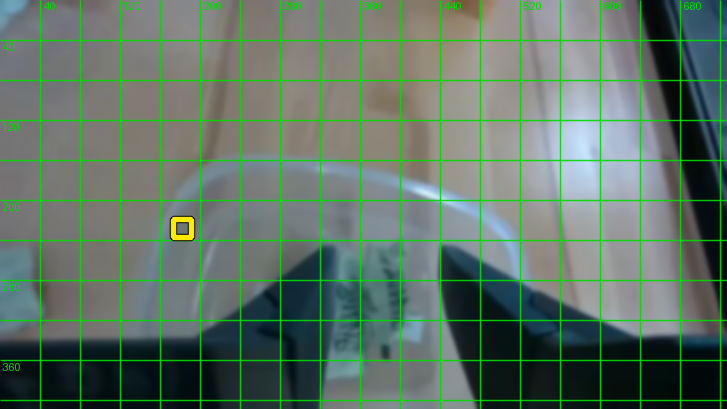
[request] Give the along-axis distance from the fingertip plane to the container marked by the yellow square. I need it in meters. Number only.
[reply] 0.051
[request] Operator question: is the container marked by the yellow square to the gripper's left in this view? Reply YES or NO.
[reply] YES
